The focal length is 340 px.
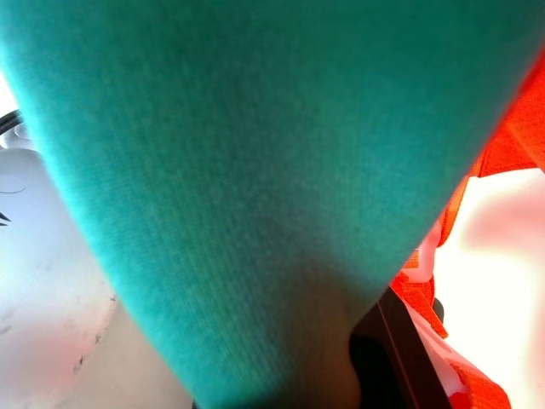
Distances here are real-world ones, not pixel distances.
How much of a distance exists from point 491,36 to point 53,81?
6.4 centimetres

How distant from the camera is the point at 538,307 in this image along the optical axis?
0.749ft

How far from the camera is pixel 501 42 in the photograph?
0.05 meters

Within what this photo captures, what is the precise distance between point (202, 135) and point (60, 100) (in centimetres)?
2.0

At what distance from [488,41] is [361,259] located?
3.9 cm

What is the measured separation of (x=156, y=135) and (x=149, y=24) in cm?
1.4

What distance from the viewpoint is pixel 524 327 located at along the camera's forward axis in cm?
23.0

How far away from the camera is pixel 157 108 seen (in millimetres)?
46

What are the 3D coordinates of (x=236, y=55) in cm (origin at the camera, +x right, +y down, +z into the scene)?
(-0.4, -2.0, 4.6)

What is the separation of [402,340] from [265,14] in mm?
59

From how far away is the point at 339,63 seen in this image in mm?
49

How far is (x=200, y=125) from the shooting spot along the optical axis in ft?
0.16

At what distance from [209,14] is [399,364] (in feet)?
0.21

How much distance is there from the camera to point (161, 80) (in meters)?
0.04

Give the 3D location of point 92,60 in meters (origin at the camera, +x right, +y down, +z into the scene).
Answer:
(-0.023, -0.019, 0.044)

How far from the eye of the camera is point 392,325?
63 mm

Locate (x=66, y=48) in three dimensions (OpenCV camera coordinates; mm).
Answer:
(-26, -20, 43)

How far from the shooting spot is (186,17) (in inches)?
1.73
